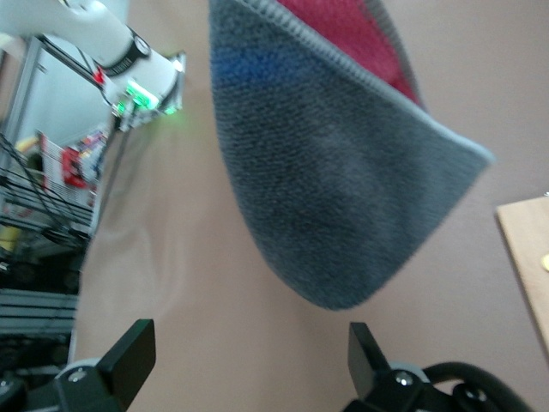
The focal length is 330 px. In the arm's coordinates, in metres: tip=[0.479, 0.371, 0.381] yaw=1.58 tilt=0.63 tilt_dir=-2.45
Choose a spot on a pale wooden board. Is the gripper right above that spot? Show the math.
Pale wooden board: at (523, 219)
Where the gripper would land: (375, 329)
Error right in the image ~ 0.213 m
Error up in the image ~ 0.135 m
Image right, in the arm's axes = (cos(yaw), sin(yaw)) = (cos(1.58), sin(1.58)) = (-0.009, 1.000)
Image up, in the arm's axes = (-sin(yaw), cos(yaw)) = (-1.000, -0.009)
Move = error right * image right + error up * image up = 0.213 * (-0.009, 1.000) + 0.135 * (-1.000, -0.009) = (-0.137, 0.212) m
Target = tip + move = (0.479, 0.371) + (-0.137, 0.212) = (0.342, 0.583) m
Distance to move = sqrt((-0.137)**2 + 0.212**2) = 0.252 m
Lined up (within 0.02 m)? 0.252 >= 0.02, so no
